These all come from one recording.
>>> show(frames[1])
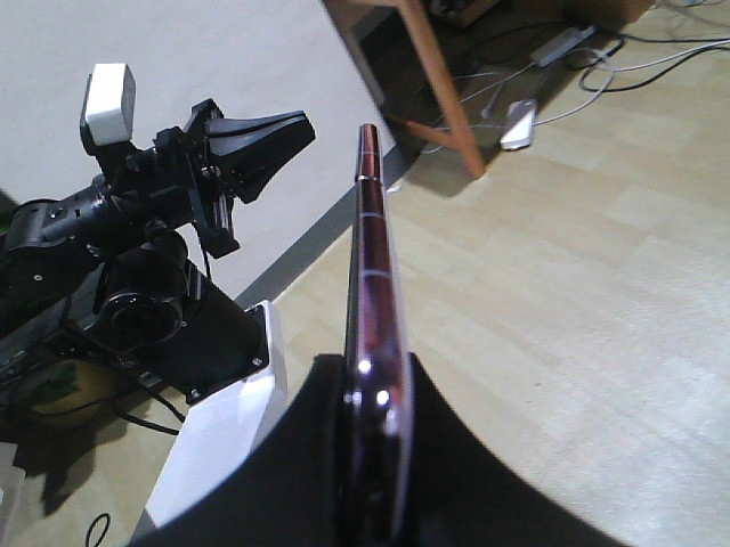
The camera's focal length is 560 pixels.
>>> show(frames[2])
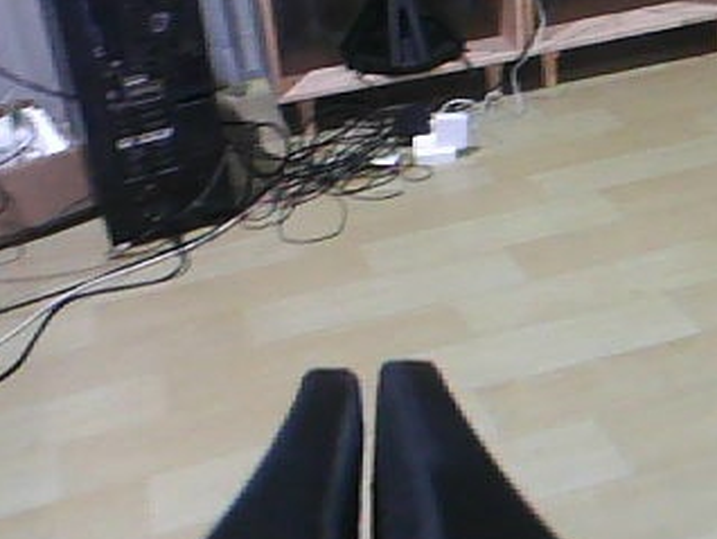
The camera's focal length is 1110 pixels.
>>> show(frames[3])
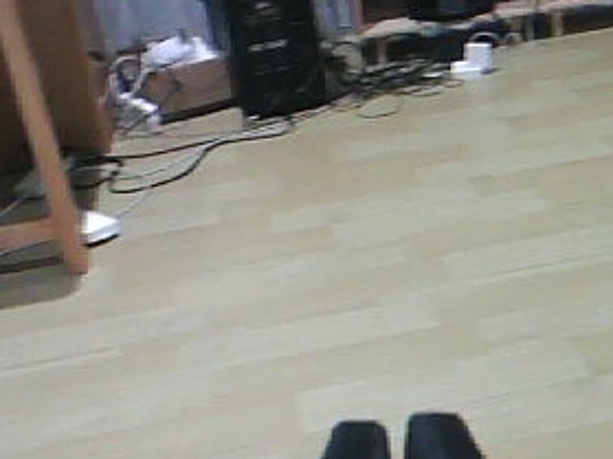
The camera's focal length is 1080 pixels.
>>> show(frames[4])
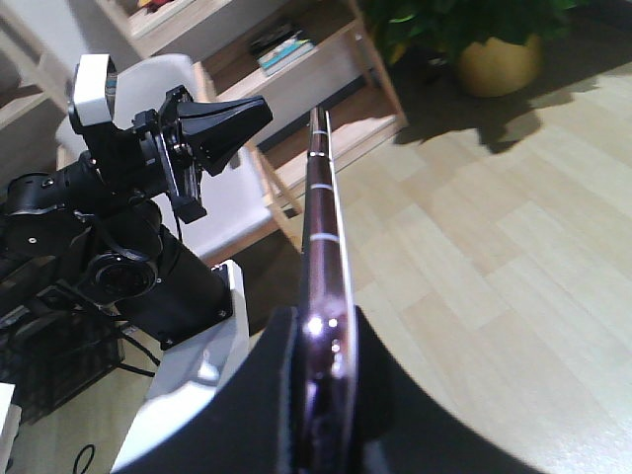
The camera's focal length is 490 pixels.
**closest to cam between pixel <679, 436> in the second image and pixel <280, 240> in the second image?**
pixel <679, 436> in the second image

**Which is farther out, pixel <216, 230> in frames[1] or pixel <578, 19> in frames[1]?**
pixel <578, 19> in frames[1]

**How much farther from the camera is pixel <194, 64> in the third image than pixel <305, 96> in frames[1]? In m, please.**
1.63m

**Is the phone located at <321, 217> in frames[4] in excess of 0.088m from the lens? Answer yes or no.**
yes

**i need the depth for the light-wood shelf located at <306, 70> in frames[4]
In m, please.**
approx. 2.01m

